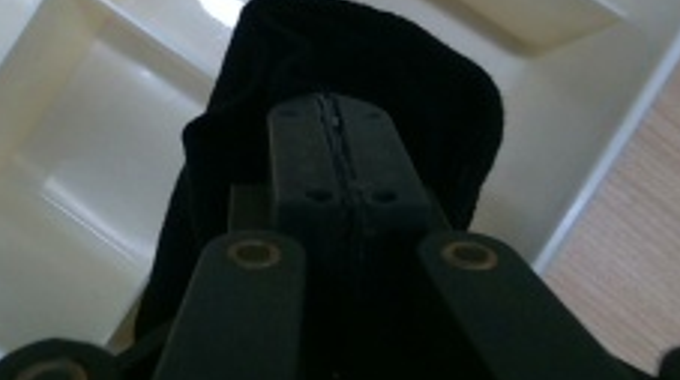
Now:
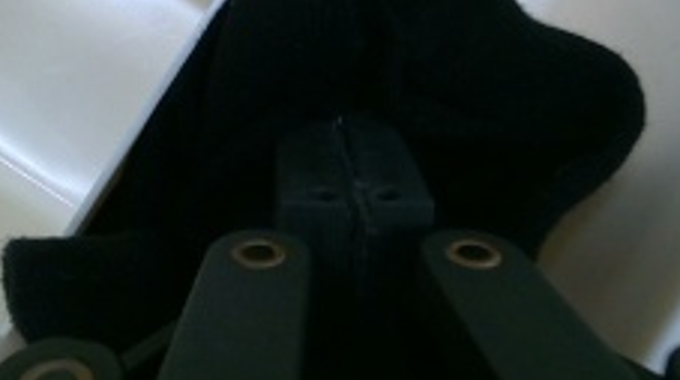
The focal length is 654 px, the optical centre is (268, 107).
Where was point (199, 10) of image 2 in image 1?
hidden
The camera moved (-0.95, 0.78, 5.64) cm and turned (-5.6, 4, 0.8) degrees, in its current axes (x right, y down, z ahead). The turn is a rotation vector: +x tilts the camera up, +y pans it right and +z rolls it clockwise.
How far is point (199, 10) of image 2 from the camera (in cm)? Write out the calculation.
Same point in image 1: hidden, so can't triangulate
Depth ≈ 13.6 cm
